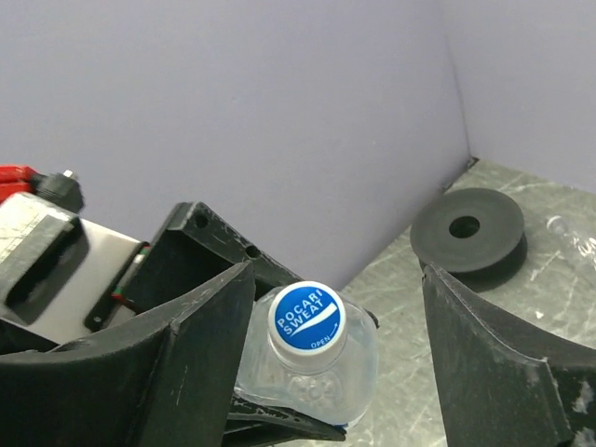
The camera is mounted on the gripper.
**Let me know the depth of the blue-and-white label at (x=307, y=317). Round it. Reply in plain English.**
The blue-and-white label at (x=307, y=317) sits about 15 cm away.

